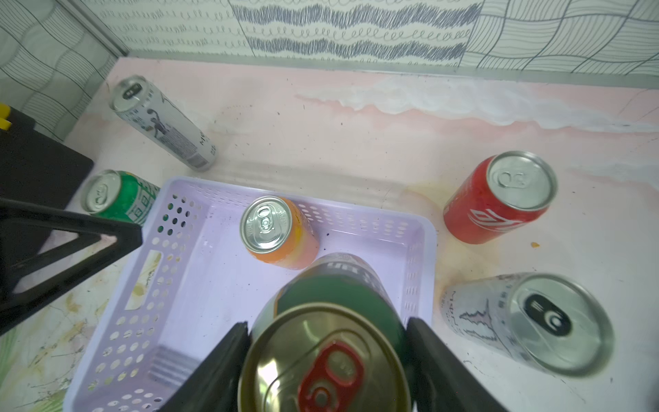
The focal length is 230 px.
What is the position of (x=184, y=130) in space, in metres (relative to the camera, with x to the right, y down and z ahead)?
(-0.207, -0.097, 0.337)

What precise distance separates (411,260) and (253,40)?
49.4 cm

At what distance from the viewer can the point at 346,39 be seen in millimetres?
421

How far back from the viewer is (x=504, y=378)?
247mm

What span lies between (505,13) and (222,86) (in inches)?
19.26

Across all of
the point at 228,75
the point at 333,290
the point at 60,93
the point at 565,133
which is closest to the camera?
the point at 333,290

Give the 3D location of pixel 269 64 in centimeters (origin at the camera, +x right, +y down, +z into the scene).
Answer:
(-11.8, -26.7, 48.2)

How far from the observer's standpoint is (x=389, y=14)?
0.365 m

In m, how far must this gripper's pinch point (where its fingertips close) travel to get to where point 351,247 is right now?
0.225

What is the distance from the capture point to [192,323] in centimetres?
32.0

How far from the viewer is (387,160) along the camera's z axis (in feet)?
1.167

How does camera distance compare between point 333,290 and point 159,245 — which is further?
point 159,245

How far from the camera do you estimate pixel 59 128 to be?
522mm

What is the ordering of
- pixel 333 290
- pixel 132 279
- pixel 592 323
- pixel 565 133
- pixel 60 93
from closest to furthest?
pixel 333 290 < pixel 592 323 < pixel 132 279 < pixel 565 133 < pixel 60 93

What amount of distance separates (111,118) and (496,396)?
0.778 meters

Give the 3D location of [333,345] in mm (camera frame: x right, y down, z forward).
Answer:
(2, 42, 73)

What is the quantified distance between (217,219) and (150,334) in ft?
0.533

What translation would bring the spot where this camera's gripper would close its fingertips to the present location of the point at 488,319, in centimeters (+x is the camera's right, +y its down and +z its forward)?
(11.4, 2.7, 6.8)

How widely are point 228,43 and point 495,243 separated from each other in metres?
0.598

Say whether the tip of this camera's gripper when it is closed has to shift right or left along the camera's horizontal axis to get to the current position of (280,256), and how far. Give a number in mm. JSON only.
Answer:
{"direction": "left", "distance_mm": 46}

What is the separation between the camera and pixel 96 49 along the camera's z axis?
1.852ft

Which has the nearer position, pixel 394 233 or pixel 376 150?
pixel 394 233

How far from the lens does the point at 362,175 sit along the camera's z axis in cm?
35.4

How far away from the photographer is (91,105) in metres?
0.523

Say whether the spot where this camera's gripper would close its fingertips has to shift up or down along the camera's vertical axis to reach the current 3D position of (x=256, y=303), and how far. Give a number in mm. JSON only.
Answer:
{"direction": "down", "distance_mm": 78}

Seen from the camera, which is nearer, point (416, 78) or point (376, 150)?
point (376, 150)

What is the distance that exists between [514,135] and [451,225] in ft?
0.573
